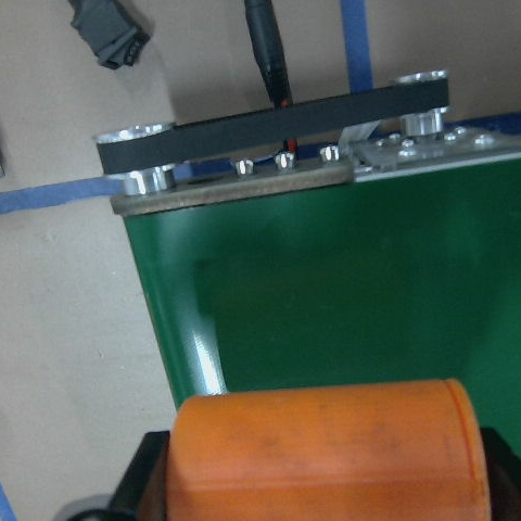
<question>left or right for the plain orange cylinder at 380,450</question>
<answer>Right for the plain orange cylinder at 380,450.</answer>
